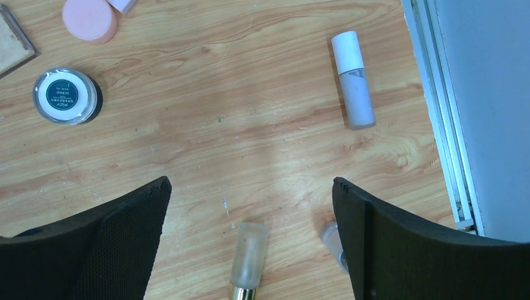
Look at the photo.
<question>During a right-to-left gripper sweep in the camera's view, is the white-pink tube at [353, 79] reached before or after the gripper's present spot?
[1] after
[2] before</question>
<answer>2</answer>
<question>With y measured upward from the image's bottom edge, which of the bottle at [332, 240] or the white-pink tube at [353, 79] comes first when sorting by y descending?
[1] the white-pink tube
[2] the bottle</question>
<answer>1</answer>
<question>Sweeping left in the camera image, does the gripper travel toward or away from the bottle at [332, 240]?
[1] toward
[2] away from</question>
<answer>2</answer>
